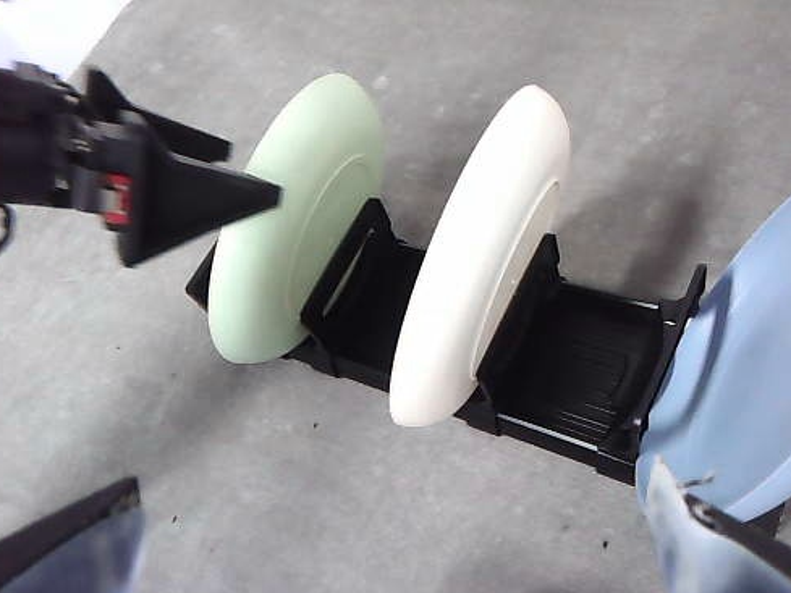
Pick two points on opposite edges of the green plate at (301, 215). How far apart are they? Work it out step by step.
Physical size ≈ 18.2 cm
Edge pixels: (223, 356), (358, 86)
Apparent size = √((358 − 223)² + (356 − 86)²) = 302 px
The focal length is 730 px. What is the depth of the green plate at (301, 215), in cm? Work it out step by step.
Depth = focal length × physical size ÷ apparent size = 730 × 18.2 ÷ 302 = 44.0 cm
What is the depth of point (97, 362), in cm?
62.7
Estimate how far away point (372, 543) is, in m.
0.47
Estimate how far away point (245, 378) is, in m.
0.57
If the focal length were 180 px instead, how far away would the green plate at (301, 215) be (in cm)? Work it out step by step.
Depth = focal length × physical size ÷ apparent size = 180 × 18.2 ÷ 302 = 10.8 cm
